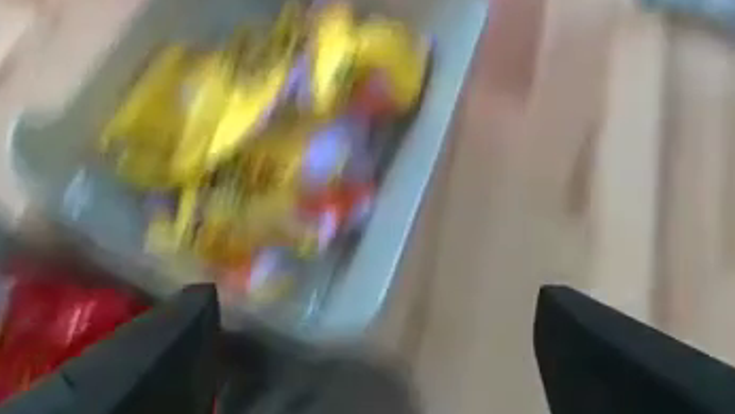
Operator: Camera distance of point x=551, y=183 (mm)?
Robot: Roughly 392 mm.
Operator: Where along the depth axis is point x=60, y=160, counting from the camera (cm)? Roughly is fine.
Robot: Roughly 27 cm.
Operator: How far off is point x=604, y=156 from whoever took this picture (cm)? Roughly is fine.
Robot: Roughly 41 cm.
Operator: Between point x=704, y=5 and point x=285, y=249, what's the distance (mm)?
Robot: Roughly 376 mm.
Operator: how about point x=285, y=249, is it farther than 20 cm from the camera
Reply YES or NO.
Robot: YES.
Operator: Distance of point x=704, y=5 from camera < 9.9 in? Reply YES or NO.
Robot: NO.
